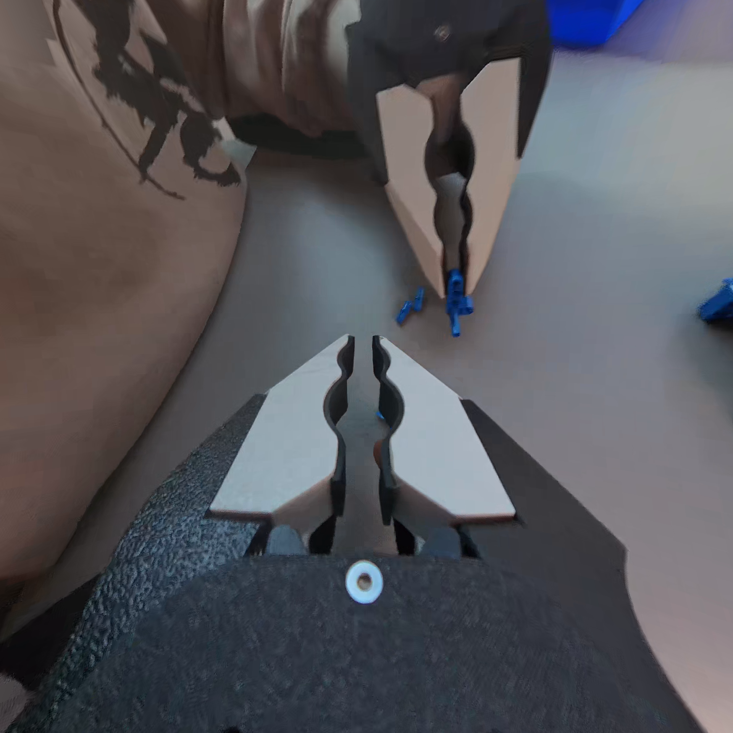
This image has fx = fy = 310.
(1) Distance of pixel x=596, y=175 from the lens in cm? Use a full sentence.
Solution: From where the picture was taken, pixel x=596, y=175 is about 22.1 centimeters away.
(2) Need to know if pixel x=377, y=62 is further from the camera than pixel x=115, y=351. Return a boolean.
Solution: false
(3) How far is pixel x=89, y=519 from where the picture was taken in cm? Use a full sentence.
Solution: The scene depth at pixel x=89, y=519 is 18.4 centimeters.
(4) Which is further into the scene, pixel x=520, y=268 or pixel x=461, y=450? Use a full sentence.
Solution: Looking at pixel x=520, y=268 and pixel x=461, y=450, the one further back is pixel x=520, y=268.
(5) Work out how far pixel x=461, y=450 is from pixel x=686, y=364. I need it in cm. Use a full sentence.
Solution: The vector from pixel x=461, y=450 to pixel x=686, y=364 has a length of 16.8 centimeters.
(6) Is pixel x=686, y=364 in excess of 30 centimeters from the lens? Return a boolean.
Solution: false
